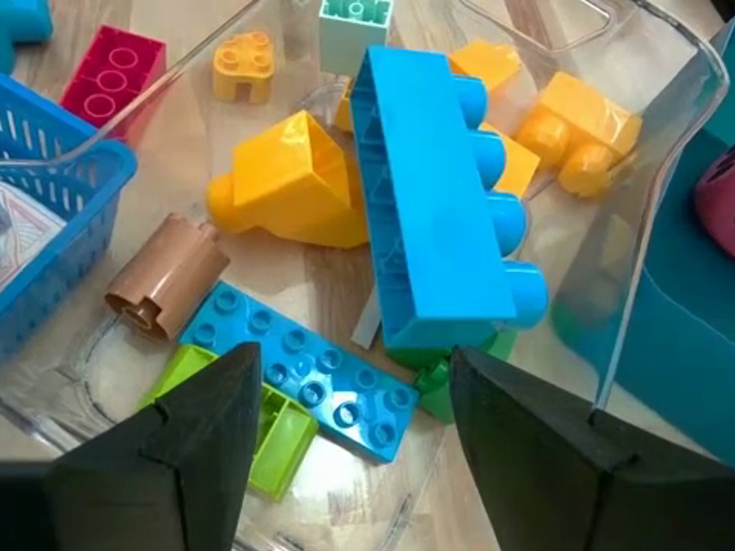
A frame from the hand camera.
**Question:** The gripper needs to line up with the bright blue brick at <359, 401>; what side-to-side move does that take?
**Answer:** 0.9 centimeters right, approximately.

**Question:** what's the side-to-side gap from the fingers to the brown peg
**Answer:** 6.5 centimeters left.

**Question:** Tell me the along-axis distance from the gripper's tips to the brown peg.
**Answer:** Approximately 7.7 centimeters.

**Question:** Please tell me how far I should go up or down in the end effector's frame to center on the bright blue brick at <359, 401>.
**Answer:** The bright blue brick at <359, 401> is 6.1 centimeters down.

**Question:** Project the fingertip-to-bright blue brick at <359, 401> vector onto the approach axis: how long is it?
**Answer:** 7.6 centimeters forward.

